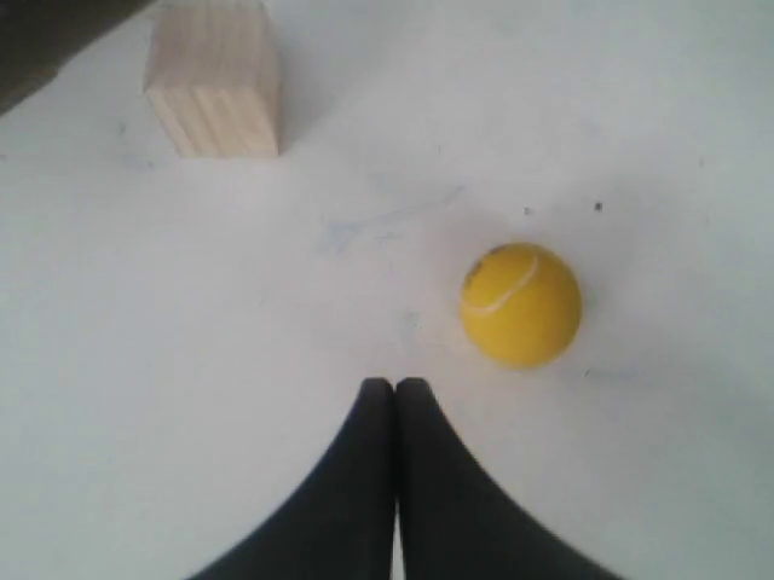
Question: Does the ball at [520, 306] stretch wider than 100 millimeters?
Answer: No.

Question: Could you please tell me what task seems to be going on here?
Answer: Possibly reaching for an object

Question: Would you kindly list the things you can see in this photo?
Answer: Yellow ball, wooden block, gripper fingers, dark object at the corner

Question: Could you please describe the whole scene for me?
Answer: A yellow ball with a pale curved line on it rests on a whitish, slightly marked surface, with a light wooden block towards the upper left. Dark gripper fingers reach in from the bottom, and part of a dark brownish object shows in the top left corner.

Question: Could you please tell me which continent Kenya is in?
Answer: Kenya is in Africa.

